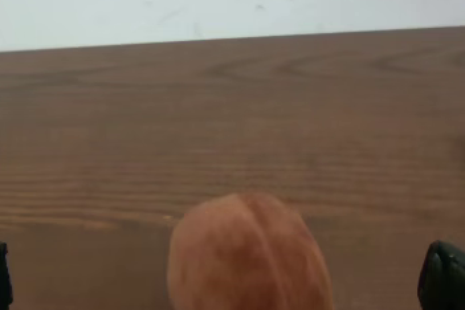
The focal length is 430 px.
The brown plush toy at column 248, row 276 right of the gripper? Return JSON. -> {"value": true}
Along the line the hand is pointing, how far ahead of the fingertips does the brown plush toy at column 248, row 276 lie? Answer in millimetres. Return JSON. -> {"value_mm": 72}
